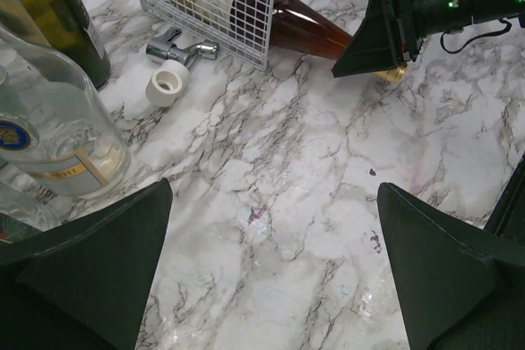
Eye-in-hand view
Panning which way, right or left, would be a mistake if you want the bottle at (60, 137) centred in the shot?
Right
To grab the white cap at (167, 81) from the side while staying clear of the bottle at (60, 137), approach from its left or right side, camera's view?
Right
